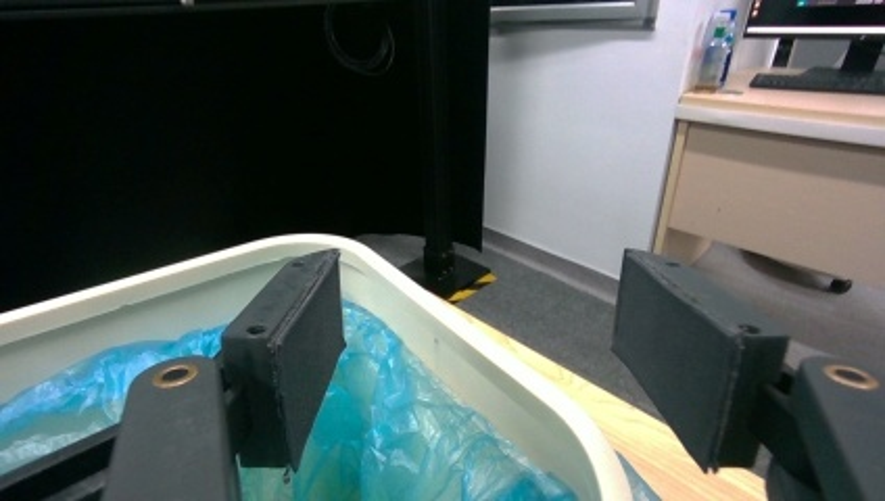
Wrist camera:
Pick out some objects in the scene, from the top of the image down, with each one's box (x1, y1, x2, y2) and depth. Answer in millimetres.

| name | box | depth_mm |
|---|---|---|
| black metal stand | [403, 0, 488, 299] | 1798 |
| black curtain | [0, 0, 488, 311] | 1101 |
| black cable | [324, 4, 394, 77] | 1503 |
| clear plastic bottle | [695, 25, 731, 92] | 1229 |
| black keyboard | [749, 69, 885, 96] | 1276 |
| wooden desk | [653, 71, 885, 284] | 1146 |
| white plastic bin | [0, 234, 632, 499] | 112 |
| wooden desk | [463, 313, 766, 501] | 472 |

